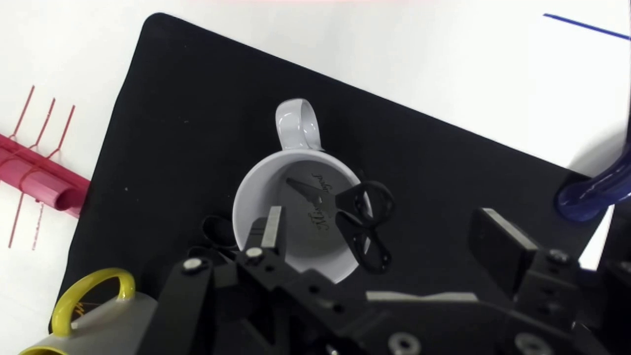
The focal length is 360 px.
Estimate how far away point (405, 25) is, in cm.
30.1
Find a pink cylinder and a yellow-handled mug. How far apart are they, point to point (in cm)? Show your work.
Pink cylinder: pixel (42, 186), depth ≈ 35.3 cm
Yellow-handled mug: pixel (106, 333), depth ≈ 29.9 cm
Offset in the image plane ≈ 15.3 cm
Depth offset = 35.3 − 29.9 = 5.4 cm
Total distance = √(offset in the image plane² + depth offset²) = √(15.3² + 5.4²) = 16.2 cm
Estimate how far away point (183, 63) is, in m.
0.34
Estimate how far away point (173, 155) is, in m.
0.35
